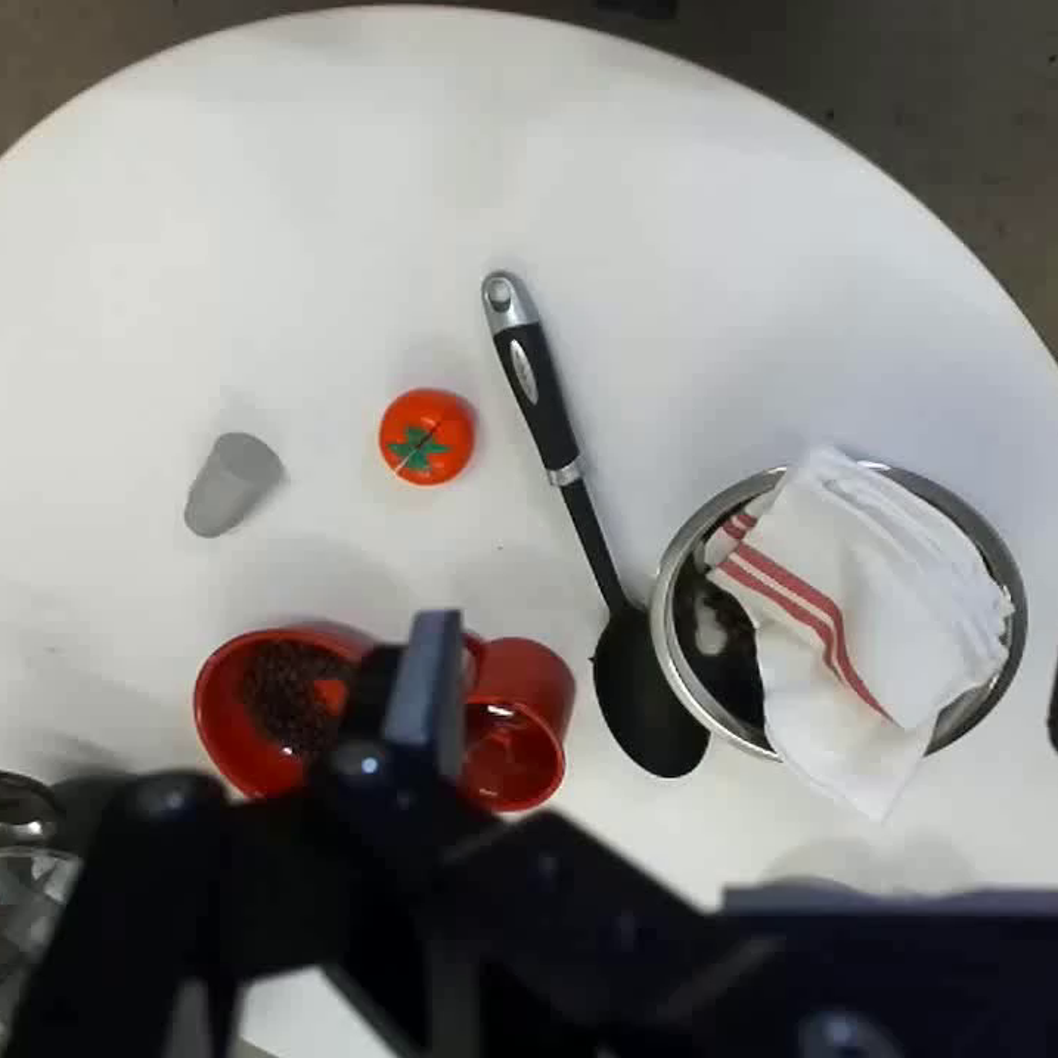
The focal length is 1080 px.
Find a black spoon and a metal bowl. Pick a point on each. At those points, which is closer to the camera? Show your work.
Black spoon: pixel (658, 731), depth ≈ 70.9 cm
Metal bowl: pixel (959, 716), depth ≈ 56.6 cm
Depths: 56.6 < 70.9
Answer: metal bowl
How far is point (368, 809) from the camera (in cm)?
10.7
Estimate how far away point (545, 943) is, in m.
0.085
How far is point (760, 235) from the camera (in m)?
0.593
